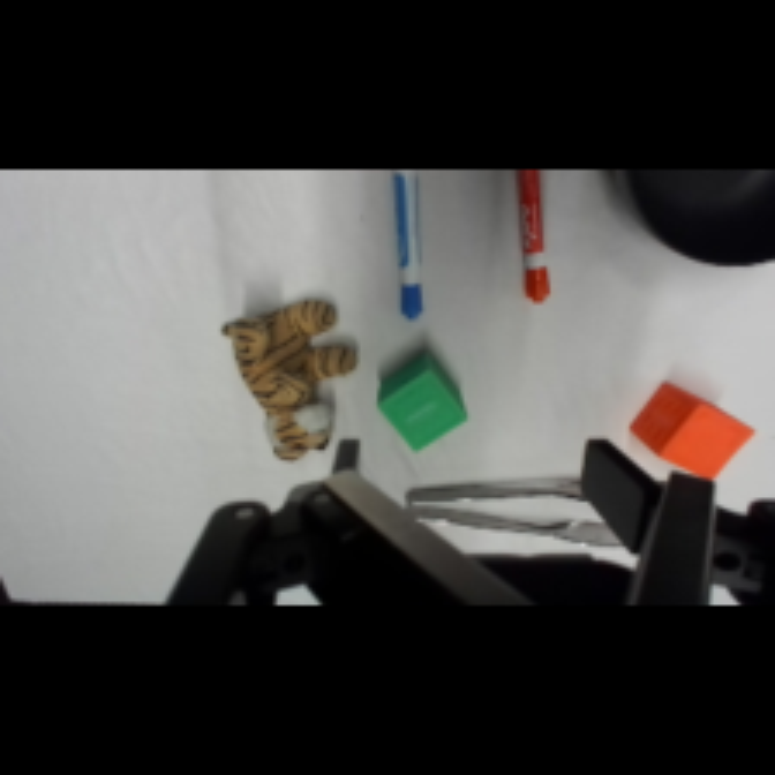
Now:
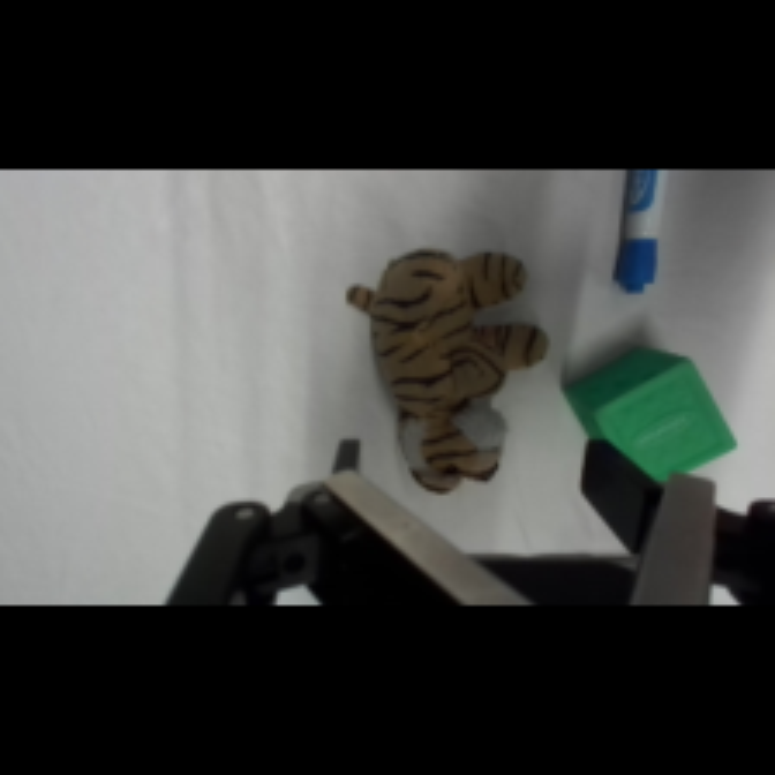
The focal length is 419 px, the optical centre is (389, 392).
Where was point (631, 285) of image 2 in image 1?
[410, 314]
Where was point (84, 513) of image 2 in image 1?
[68, 489]
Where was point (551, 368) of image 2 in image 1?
[369, 368]
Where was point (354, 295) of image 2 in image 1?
[227, 330]
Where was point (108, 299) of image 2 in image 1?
[54, 342]
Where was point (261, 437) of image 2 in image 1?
[182, 429]
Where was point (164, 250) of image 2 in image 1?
[88, 306]
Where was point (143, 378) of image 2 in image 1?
[91, 395]
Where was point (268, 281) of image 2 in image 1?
[166, 323]
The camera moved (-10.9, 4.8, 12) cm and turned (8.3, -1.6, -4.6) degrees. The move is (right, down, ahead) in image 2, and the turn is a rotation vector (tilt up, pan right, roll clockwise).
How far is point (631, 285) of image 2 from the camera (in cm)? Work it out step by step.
In image 1: (410, 314)
Lens distortion: small
With the camera's turn undone = (410, 314) rotated by (-8.3, 1.6, 4.6) degrees = (425, 378)
Disparity in x = 425 - 631 = -206 px
Pixels from centre = 425 - 389 = 36 px
Depth = (focal length * move right - pixels from centre * move ahead) / disparity = (419 * (-10.9) - 36 * 12) / (-206) = (-4567.1 - 432) / (-206) = -4999.1 / (-206) = 24.3 cm
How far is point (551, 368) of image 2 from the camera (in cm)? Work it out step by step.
In image 1: (369, 368)
Lens distortion: small
With the camera's turn undone = (369, 368) rotated by (-8.3, 1.6, 4.6) degrees = (380, 428)
Disparity in x = 380 - 551 = -171 px
Pixels from centre = 380 - 389 = -9 px
Depth = (focal length * move right - pixels from centre * move ahead) / disparity = (419 * (-10.9) - (-9) * 12) / (-171) = (-4567.1 - (-108)) / (-171) = -4459.1 / (-171) = 26.1 cm
